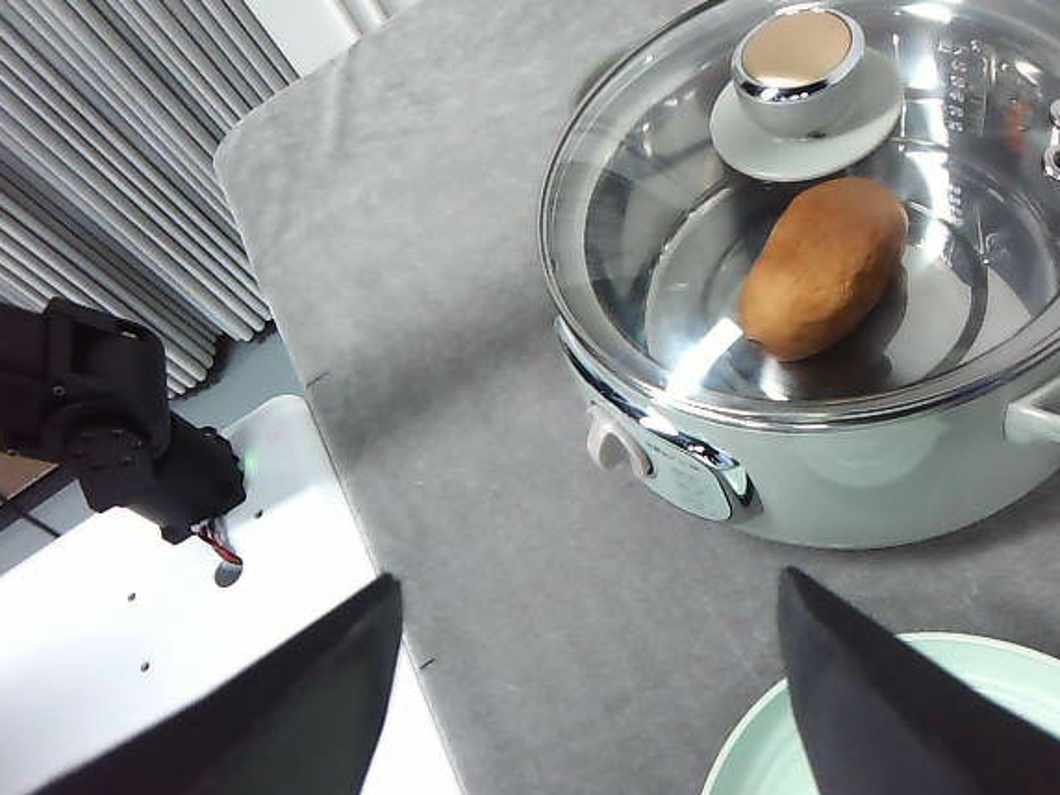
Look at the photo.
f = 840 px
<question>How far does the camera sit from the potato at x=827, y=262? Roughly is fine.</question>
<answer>36 cm</answer>
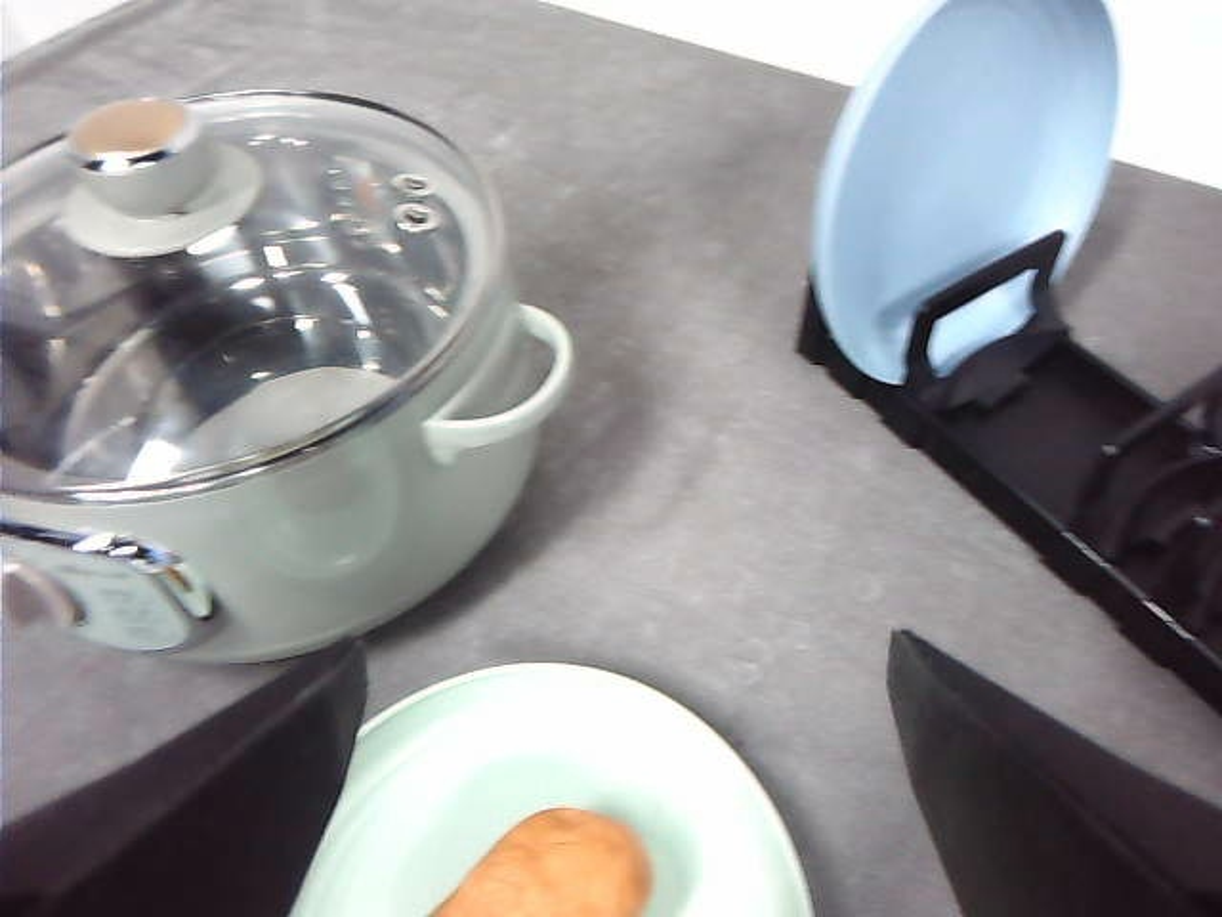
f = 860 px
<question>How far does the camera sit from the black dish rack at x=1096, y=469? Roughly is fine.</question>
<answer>37 cm</answer>
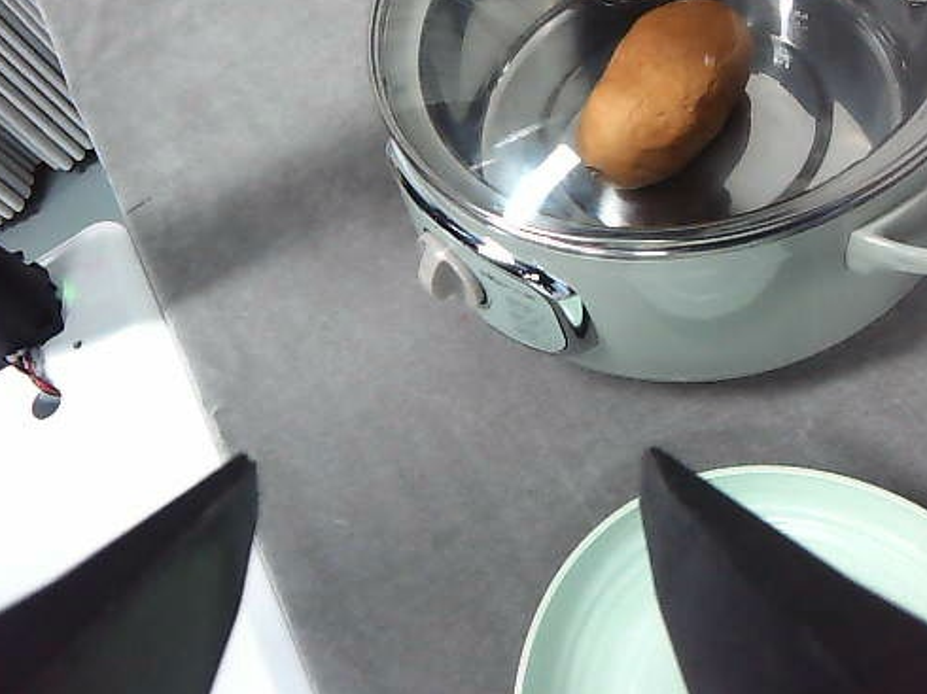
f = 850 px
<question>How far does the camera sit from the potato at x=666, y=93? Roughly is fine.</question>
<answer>35 cm</answer>
